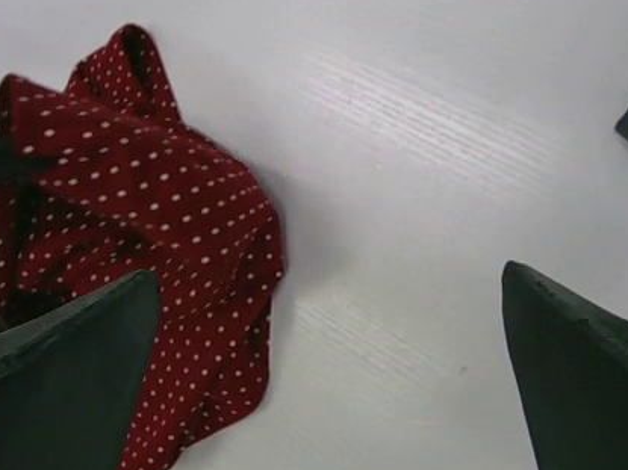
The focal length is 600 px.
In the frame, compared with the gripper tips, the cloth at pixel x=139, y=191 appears higher.
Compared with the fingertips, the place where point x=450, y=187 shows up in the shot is higher.
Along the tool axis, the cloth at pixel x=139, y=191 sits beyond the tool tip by 12.1 cm.
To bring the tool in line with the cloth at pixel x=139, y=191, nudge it left.
